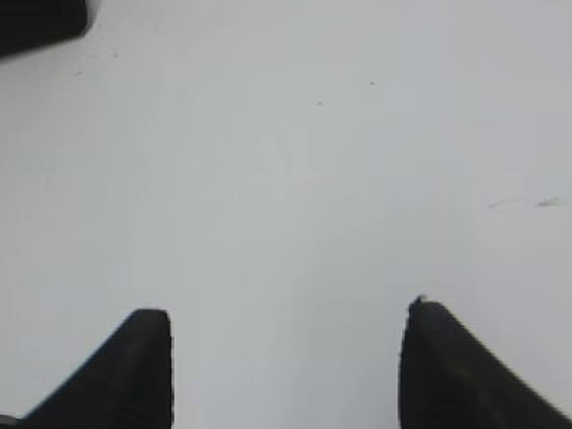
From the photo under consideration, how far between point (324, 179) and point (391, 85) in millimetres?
82

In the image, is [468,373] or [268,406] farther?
[268,406]

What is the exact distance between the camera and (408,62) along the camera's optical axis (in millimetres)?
450

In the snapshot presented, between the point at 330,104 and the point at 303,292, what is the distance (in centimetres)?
12.8

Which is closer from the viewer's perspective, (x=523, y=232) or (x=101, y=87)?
(x=523, y=232)

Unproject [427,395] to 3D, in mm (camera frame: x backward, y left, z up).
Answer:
(-104, -21, -27)

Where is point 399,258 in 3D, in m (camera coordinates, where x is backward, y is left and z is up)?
(-0.376, -0.061, -0.023)

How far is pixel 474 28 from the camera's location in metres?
0.464

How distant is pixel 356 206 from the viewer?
39.4cm

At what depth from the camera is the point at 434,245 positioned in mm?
380

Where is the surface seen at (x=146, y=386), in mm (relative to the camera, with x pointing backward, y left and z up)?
(-99, 20, -24)

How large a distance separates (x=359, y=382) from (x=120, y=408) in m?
0.266

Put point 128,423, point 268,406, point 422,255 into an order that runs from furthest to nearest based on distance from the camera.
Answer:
point 422,255 → point 268,406 → point 128,423

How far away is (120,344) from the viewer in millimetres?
102

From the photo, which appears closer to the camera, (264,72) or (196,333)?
(196,333)

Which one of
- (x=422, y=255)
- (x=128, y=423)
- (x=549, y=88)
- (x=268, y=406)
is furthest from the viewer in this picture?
(x=549, y=88)

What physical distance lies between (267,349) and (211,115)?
15.3 centimetres

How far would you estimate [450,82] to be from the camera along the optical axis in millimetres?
440

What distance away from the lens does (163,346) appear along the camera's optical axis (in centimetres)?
11.0

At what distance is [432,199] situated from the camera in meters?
0.395

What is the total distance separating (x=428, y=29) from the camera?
0.465 metres

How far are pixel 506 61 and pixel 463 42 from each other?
3.0cm

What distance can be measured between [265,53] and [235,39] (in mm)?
24
